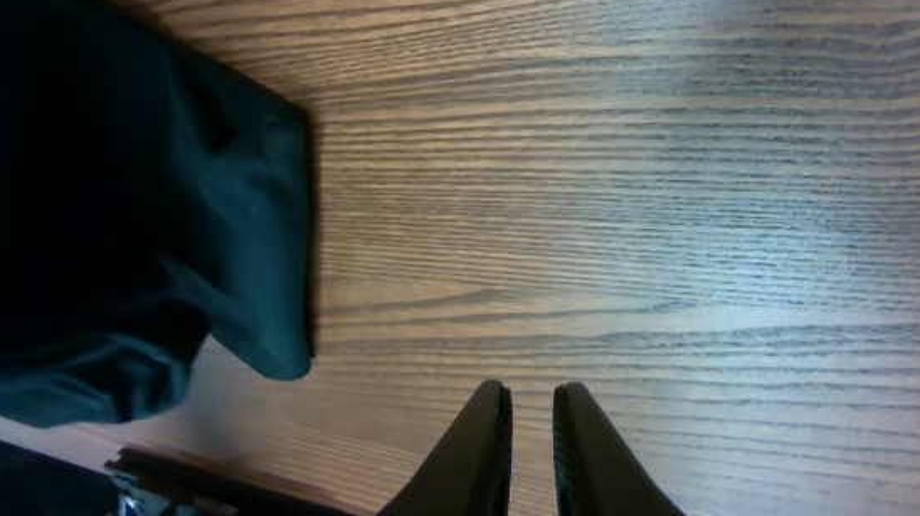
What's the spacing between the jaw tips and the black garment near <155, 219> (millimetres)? 235
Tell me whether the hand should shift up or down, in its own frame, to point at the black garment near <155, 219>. down
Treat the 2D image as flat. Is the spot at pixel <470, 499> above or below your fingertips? below
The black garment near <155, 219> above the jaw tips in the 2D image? yes
